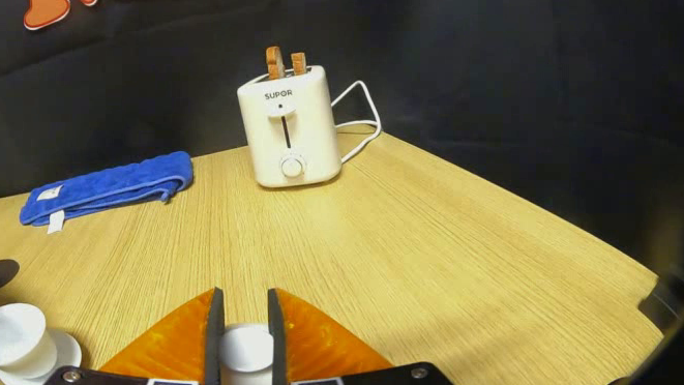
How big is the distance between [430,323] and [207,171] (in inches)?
19.64

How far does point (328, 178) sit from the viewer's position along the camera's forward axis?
45.6 centimetres

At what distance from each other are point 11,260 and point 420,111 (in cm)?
80.9

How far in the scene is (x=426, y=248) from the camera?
299 millimetres

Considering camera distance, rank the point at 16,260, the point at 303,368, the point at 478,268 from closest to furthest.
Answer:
the point at 303,368, the point at 478,268, the point at 16,260

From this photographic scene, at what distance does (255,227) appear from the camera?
37.6cm

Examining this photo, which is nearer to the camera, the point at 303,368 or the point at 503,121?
the point at 303,368

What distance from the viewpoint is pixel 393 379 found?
0.08 m

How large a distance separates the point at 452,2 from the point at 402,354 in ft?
2.12

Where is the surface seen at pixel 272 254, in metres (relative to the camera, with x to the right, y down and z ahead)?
(-0.066, 0.070, 0.320)

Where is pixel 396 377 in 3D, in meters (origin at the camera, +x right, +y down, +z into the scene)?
(0.021, 0.060, 0.081)

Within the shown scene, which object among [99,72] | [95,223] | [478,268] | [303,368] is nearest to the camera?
[303,368]

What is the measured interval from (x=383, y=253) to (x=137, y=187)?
0.42 metres

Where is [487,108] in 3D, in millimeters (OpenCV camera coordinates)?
(313, -177, 622)

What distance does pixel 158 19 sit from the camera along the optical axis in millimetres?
460

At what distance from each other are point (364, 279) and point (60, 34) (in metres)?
0.70

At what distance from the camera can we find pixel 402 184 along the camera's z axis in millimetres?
429

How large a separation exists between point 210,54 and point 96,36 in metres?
0.24

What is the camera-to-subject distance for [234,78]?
0.57 m

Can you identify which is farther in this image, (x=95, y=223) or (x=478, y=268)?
(x=95, y=223)

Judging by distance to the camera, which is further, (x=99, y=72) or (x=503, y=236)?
(x=99, y=72)

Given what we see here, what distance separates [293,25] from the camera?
1.795ft

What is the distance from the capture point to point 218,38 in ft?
1.71
